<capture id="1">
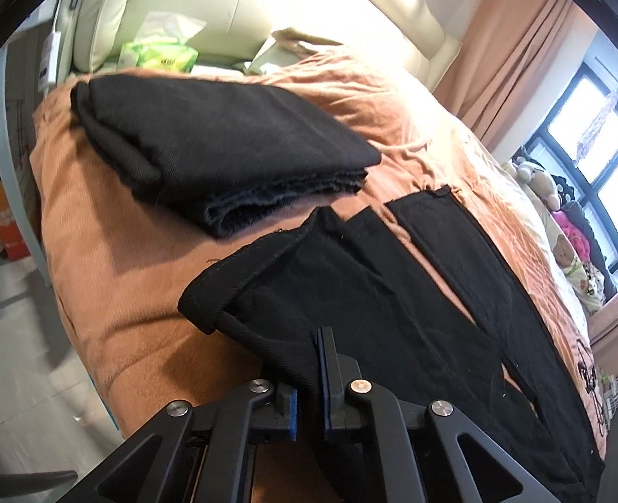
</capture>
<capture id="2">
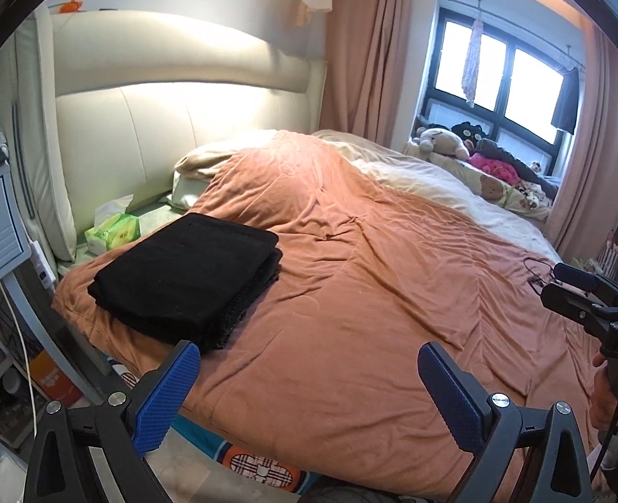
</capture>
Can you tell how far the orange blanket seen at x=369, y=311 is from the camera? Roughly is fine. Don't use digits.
Four hundred ninety-six millimetres.
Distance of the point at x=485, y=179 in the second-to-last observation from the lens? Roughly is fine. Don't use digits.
Seven hundred eighty-two millimetres.
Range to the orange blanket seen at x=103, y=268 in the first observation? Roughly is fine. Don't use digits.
One hundred six millimetres.
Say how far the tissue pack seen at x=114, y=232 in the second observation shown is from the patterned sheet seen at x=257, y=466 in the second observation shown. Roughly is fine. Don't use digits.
Five hundred sixty-eight millimetres.
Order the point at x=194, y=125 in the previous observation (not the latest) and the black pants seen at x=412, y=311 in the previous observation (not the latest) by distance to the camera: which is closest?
The point at x=194, y=125 in the previous observation (not the latest).
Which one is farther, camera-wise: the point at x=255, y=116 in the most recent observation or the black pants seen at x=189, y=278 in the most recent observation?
The point at x=255, y=116 in the most recent observation.
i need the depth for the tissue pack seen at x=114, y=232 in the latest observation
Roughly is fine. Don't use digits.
Four hundred ninety-seven millimetres.
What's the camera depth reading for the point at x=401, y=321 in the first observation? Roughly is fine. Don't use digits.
One hundred ninety-four millimetres.
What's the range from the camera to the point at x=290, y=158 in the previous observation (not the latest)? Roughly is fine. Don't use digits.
One hundred eighty-one millimetres.
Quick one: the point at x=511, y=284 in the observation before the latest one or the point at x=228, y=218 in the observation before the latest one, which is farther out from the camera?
The point at x=511, y=284 in the observation before the latest one.
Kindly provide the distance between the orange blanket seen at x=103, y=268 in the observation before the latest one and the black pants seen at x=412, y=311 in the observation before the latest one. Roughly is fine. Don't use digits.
Two hundred twenty-five millimetres.
